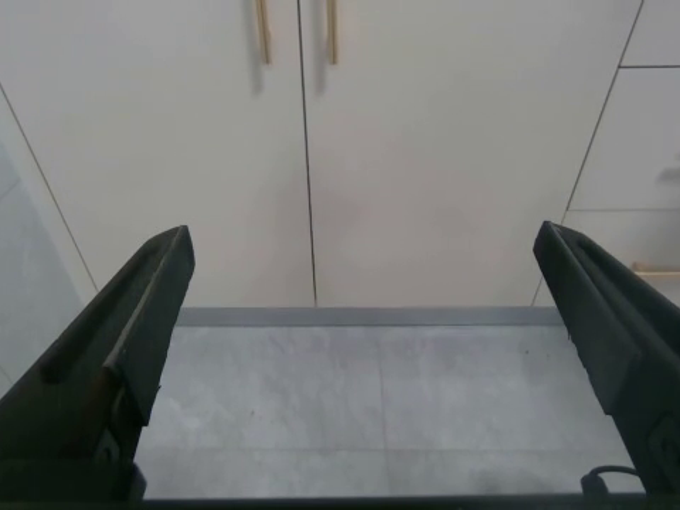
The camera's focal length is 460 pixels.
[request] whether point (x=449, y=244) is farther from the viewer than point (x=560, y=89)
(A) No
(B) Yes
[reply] (B)
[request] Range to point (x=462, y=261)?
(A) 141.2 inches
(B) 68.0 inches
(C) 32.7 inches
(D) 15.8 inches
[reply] (C)
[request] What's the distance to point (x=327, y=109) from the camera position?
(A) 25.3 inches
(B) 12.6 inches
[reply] (A)
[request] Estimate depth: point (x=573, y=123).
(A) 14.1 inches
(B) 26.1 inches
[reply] (B)
